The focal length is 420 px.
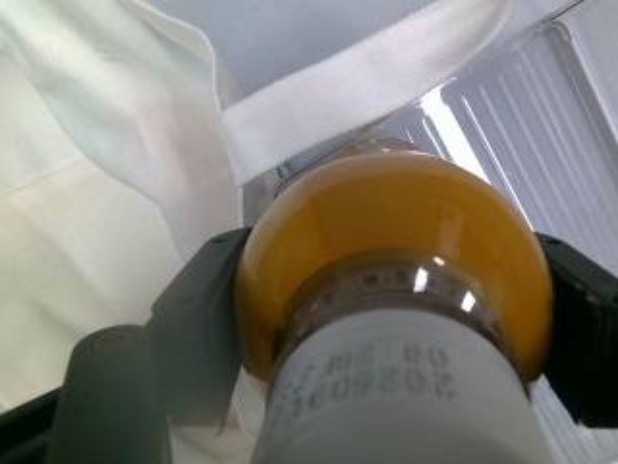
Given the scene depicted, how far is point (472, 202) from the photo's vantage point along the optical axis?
0.076m

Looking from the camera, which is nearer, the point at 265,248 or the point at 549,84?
the point at 265,248

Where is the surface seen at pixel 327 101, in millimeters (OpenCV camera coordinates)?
(6, -41, 131)

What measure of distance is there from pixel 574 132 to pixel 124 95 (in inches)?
8.27

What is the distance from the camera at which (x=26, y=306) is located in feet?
0.823

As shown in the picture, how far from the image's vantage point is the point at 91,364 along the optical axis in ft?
0.218

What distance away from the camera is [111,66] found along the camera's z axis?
16.2 cm

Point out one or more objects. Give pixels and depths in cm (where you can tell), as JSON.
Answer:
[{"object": "bottle", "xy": [396, 290], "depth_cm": 6.7}, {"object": "clear plastic tray", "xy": [611, 145]}]

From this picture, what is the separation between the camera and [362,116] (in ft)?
0.431

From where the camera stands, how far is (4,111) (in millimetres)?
240

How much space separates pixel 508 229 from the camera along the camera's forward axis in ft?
0.250

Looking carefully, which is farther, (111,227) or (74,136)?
(111,227)

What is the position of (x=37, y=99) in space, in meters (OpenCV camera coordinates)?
(-0.145, -0.071, 0.237)

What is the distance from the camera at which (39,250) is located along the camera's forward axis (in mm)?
254

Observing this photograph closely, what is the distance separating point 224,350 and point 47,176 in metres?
0.214

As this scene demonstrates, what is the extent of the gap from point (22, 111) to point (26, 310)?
4.34 inches

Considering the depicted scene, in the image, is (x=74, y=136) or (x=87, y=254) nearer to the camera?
(x=74, y=136)

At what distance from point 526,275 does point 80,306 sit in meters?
0.257
